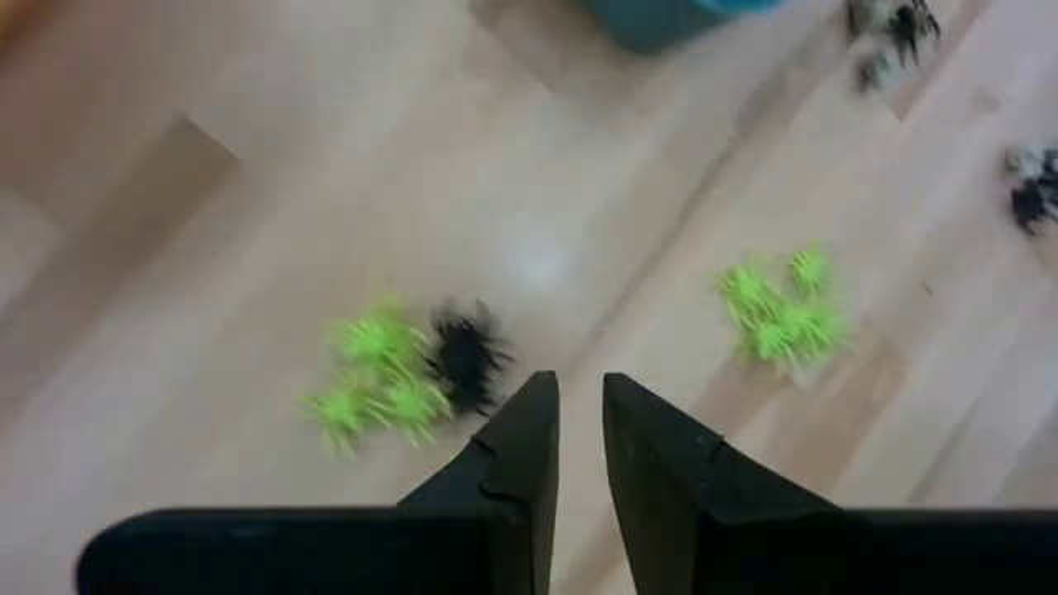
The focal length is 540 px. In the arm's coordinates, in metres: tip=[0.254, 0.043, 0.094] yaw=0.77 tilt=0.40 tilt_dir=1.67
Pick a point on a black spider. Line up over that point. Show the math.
Black spider: at (468, 361)
Going straight down, the gripper lands at: (494, 343)
Error right in the image ≈ -0.010 m
Error up in the image ≈ -0.007 m
Image right, in the arm's axes = (cos(yaw), sin(yaw)) = (cos(0.77), sin(0.77)) = (0.718, 0.696)
Image up, in the arm's axes = (-sin(yaw), cos(yaw)) = (-0.696, 0.718)
Move = error right × image right + error up × image up = -0.010 × (0.718, 0.696) + (-0.007) × (-0.696, 0.718) = (-0.002, -0.012) m
New position = tip + move = (0.254, 0.043) + (-0.002, -0.012) = (0.252, 0.031) m
Length of the move = √((-0.002)² + (-0.012)²) = 0.012 m
Lined up before the move (within 0.02 m)? 0.012 < 0.02, so yes
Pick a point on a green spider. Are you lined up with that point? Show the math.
Green spider: at (810, 263)
Going straight down, the gripper lands at: (494, 343)
Error right in the image ≈ 0.145 m
Error up in the image ≈ 0.031 m
Image right, in the arm's axes = (cos(yaw), sin(yaw)) = (cos(0.77), sin(0.77)) = (0.718, 0.696)
Image up, in the arm's axes = (-sin(yaw), cos(yaw)) = (-0.696, 0.718)
Move = error right × image right + error up × image up = 0.145 × (0.718, 0.696) + 0.031 × (-0.696, 0.718) = (0.083, 0.123) m
New position = tip + move = (0.254, 0.043) + (0.083, 0.123) = (0.337, 0.166) m
Length of the move = √(0.083² + 0.123²) = 0.148 m
Lined up (within 0.02 m)? 0.148 ≥ 0.02, so no
